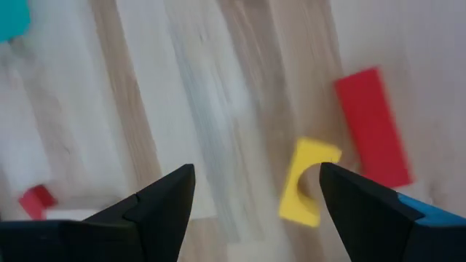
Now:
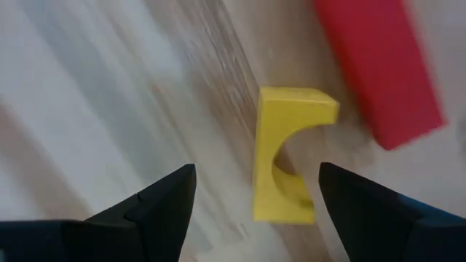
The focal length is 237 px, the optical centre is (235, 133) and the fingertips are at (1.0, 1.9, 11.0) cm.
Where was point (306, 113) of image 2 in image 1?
[322, 153]
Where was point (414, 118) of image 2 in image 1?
[390, 171]
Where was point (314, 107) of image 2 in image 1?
[327, 150]
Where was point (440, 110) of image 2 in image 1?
[408, 168]
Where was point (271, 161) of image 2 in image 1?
[296, 181]
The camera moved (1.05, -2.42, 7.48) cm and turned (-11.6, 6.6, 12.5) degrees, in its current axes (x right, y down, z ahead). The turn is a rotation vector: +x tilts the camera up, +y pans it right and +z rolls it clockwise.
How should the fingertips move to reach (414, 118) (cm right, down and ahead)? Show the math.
In image 1: (390, 171)
Lens distortion: small
Without the rotation = (390, 171) rotated by (11.6, -6.6, -12.5) degrees = (353, 93)
Disparity in x = 353 - 414 = -61 px
Pixels from centre = 353 - 235 = 118 px
Depth = (focal length * move right - pixels from centre * move ahead) / disparity = (237 * 1.05 - 118 * 7.48) / (-61) = (248.85 - 882.64) / (-61) = -633.79 / (-61) = 10.4 cm
Right of the camera: about 8.0 cm
Down from the camera: about -0.7 cm
Offset = (right, down, depth) - fingertips = (8.0, -0.7, 10.4) - (1.0, 1.9, 11.0) = (7.0, -2.6, -0.6) cm
Between the fingers? no
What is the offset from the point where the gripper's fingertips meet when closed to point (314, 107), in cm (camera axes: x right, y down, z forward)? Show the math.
In image 1: (327, 150)
Lens distortion: small
Without the rotation = (327, 150) rotated by (11.6, -6.6, -12.5) degrees = (294, 85)
Disparity in y = 85 - 107 = -22 px
Pixels from centre = 85 - 133 = -48 px
Depth = (focal length * move down - pixels from centre * move ahead) / disparity = (237 * (-2.42) - (-48) * 7.48) / (-22) = (-573.54 - (-359.04)) / (-22) = -214.5 / (-22) = 9.8 cm
Right of the camera = (x - centre x) * depth / focal length = (314 - 235) * 9.8 / 237 = 3.3 cm
Down from the camera = (y - centre y) * depth / focal length = (107 - 133) * 9.8 / 237 = -1.1 cm
Offset = (right, down, depth) - fingertips = (3.3, -1.1, 9.8) - (1.0, 1.9, 11.0) = (2.3, -3.0, -1.2) cm
Between the fingers? no
